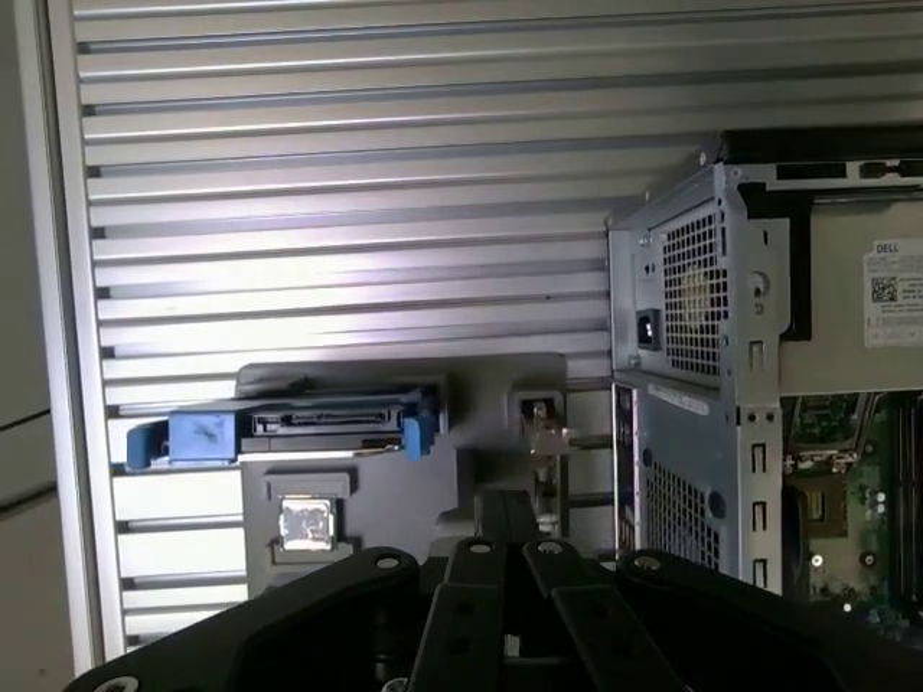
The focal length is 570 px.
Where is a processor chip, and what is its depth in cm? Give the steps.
Position in the image: (306, 518)
Edge pixels: (280, 523), (333, 523)
Size in pixels = 333 - 280 = 53 px
Actual size ≈ 3.4 cm
Distance from the camera = focal length × actual size / size in pixels = 570 × 3.4 / 53 = 36.6 cm
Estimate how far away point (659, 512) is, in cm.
29.6
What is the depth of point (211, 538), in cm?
38.4
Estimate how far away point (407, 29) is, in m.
0.369
